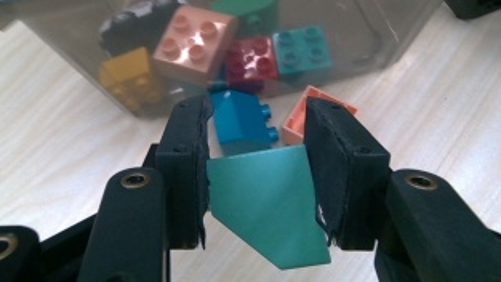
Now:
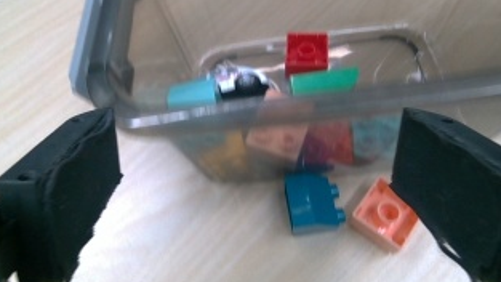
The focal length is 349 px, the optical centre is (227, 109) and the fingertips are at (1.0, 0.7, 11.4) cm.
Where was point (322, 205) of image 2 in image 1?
[250, 121]
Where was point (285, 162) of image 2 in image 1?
[200, 77]
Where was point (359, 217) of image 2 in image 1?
[293, 129]
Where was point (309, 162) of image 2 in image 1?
[234, 82]
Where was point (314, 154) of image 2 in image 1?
[235, 71]
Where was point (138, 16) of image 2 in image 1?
out of view
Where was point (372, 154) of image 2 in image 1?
[297, 70]
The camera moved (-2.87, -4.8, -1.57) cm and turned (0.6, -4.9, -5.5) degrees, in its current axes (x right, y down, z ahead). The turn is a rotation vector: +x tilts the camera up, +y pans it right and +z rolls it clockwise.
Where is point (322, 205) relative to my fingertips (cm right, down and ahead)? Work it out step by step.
In image 1: (250, 121)
Lens distortion: small
With the camera's turn undone = (250, 121) rotated by (-0.6, 4.9, 5.5) degrees = (279, 128)
Parallax in y = 128 - 205 = -77 px
Pixels from centre = 128 - 109 = 19 px
Depth = (focal length * move down - pixels from centre * move ahead) / parallax = (349 * (-4.8) - 19 * (-1.57)) / (-77) = (-1675.2 - (-29.83)) / (-77) = -1645.37 / (-77) = 21.4 cm
Right of the camera = (x - centre x) * depth / focal length = (322 - 227) * 21.4 / 349 = 5.8 cm
Down from the camera = (y - centre y) * depth / focal length = (205 - 109) * 21.4 / 349 = 5.9 cm
From the fingertips = (right, down, depth) - fingertips = (5.8, 5.9, 21.4) - (1.0, 0.7, 11.4) = (4.8, 5.2, 10.0) cm
Between the fingers? no
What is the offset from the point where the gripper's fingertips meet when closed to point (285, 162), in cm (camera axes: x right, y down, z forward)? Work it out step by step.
In image 1: (200, 77)
Lens distortion: small
With the camera's turn undone = (200, 77) rotated by (-0.6, 4.9, 5.5) degrees = (233, 80)
Parallax in y = 80 - 162 = -82 px
Pixels from centre = 80 - 109 = -29 px
Depth = (focal length * move down - pixels from centre * move ahead) / parallax = (349 * (-4.8) - (-29) * (-1.57)) / (-82) = (-1675.2 - 45.53) / (-82) = -1720.73 / (-82) = 21.0 cm
Right of the camera = (x - centre x) * depth / focal length = (285 - 227) * 21.0 / 349 = 3.5 cm
Down from the camera = (y - centre y) * depth / focal length = (162 - 109) * 21.0 / 349 = 3.2 cm
From the fingertips = (right, down, depth) - fingertips = (3.5, 3.2, 21.0) - (1.0, 0.7, 11.4) = (2.5, 2.5, 9.6) cm
Between the fingers? no
